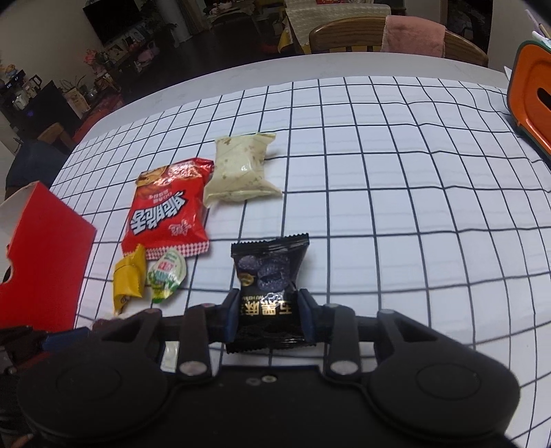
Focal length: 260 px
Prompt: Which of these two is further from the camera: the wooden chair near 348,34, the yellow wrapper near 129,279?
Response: The wooden chair.

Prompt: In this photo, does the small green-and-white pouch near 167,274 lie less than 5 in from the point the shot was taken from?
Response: No.

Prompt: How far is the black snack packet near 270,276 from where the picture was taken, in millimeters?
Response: About 143 mm.

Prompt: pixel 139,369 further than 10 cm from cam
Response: No.

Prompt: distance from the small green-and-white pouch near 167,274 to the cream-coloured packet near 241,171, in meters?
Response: About 0.109 m.

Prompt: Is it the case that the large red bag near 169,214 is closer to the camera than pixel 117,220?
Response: Yes.

